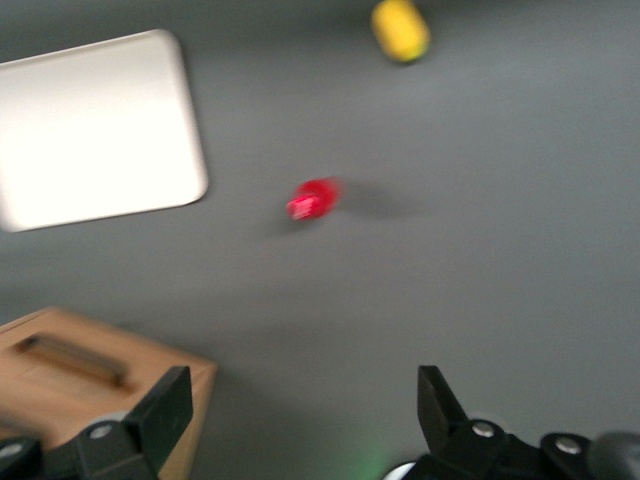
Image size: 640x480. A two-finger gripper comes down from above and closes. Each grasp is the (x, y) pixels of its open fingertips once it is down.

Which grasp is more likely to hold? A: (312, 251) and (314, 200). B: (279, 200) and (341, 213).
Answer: B

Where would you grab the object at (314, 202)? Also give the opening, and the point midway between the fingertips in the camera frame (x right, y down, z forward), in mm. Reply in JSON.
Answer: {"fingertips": [[306, 227], [316, 176]], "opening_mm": 71, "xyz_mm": [-18, -52, 527]}

